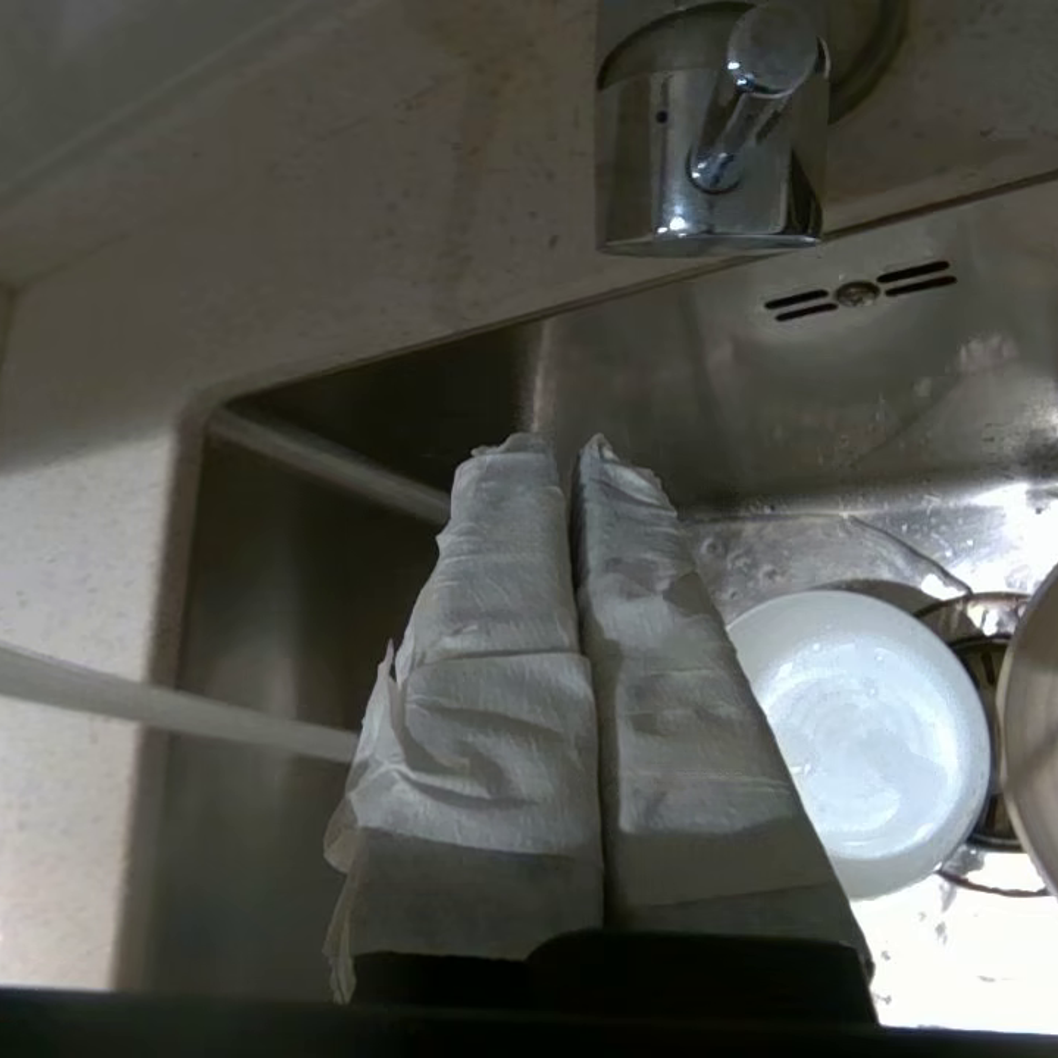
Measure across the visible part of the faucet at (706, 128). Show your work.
True size ≈ 4.3 cm
Endpoints: (598, 128), (826, 128)
Size in pixels = 826 − 598 = 228 px
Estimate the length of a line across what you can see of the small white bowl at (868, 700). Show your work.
True size ≈ 10.4 cm
Endpoints: (821, 591), (940, 862)
Size in pixels = √((940 − 821)² + (862 − 591)²) = 296 px
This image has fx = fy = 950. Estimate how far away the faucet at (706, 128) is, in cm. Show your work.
Depth = focal length × true size ÷ size in pixels = 950 × 4.3 ÷ 228 = 17.9 cm
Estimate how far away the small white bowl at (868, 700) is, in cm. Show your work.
Depth = focal length × true size ÷ size in pixels = 950 × 10.4 ÷ 296 = 33.4 cm
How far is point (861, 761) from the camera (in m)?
0.359
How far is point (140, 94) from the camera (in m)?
0.341
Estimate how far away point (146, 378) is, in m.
0.375
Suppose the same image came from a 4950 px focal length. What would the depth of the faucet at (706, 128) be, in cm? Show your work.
Depth = focal length × true size ÷ size in pixels = 4950 × 4.3 ÷ 228 = 93.4 cm
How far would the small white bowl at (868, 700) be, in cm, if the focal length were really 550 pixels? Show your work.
Depth = focal length × true size ÷ size in pixels = 550 × 10.4 ÷ 296 = 19.3 cm
